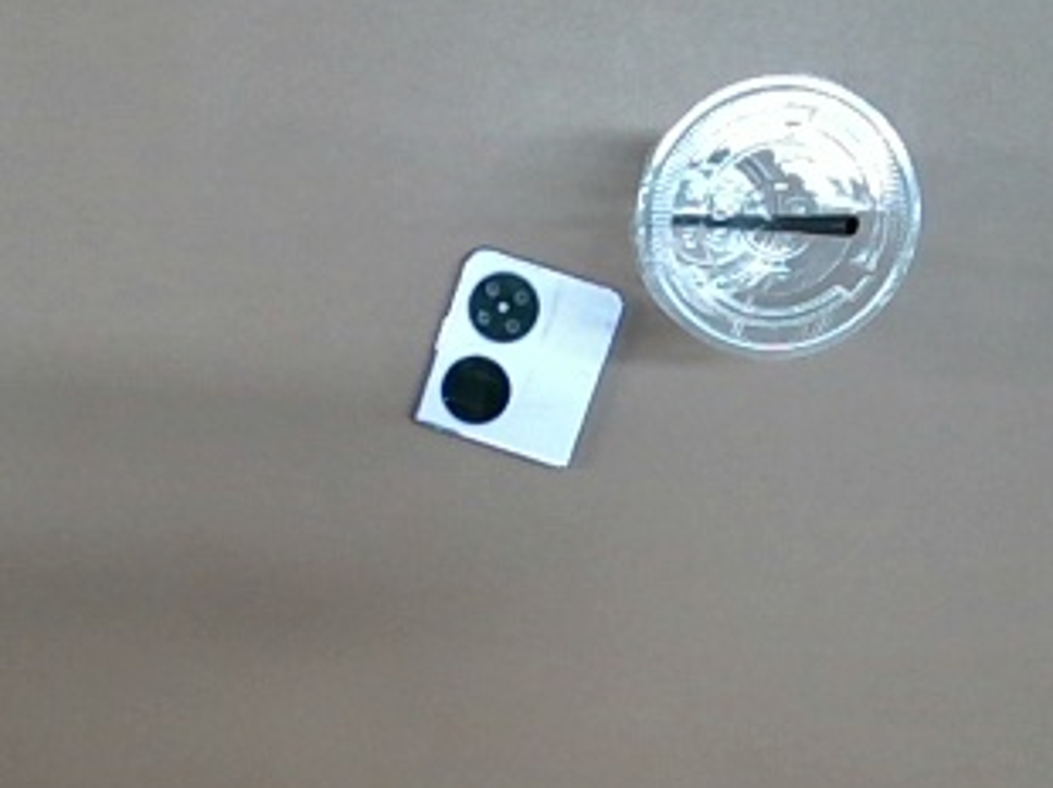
### The phone at (524, 334) — how wide is it in reality in mm?
Approx. 76 mm.

